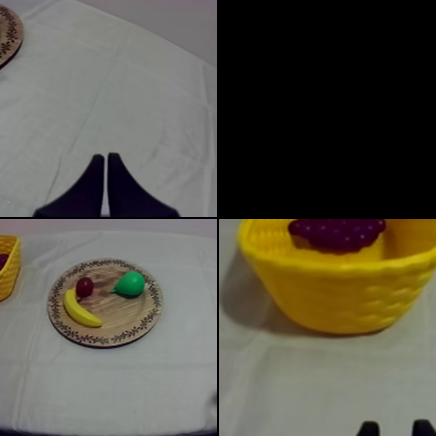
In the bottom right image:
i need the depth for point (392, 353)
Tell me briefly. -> From the lens, point (392, 353) is about 34.6 centimetres away.
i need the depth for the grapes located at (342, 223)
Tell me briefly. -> From the lens, the grapes located at (342, 223) is about 40.0 centimetres away.
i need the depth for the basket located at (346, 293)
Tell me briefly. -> From the lens, the basket located at (346, 293) is about 28.2 centimetres away.
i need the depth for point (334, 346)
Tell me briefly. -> From the lens, point (334, 346) is about 35.6 centimetres away.
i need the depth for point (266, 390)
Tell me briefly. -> From the lens, point (266, 390) is about 33.3 centimetres away.
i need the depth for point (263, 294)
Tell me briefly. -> From the lens, point (263, 294) is about 40.5 centimetres away.
